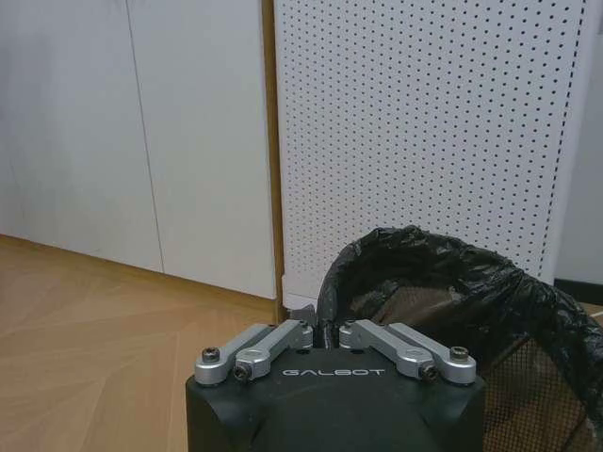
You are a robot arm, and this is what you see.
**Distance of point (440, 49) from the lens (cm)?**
63.0

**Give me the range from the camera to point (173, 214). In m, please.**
1.024

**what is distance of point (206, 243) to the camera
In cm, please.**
99.5

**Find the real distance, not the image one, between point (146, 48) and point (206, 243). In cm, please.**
51.2

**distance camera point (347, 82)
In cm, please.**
72.5

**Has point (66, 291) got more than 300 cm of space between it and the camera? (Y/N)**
N

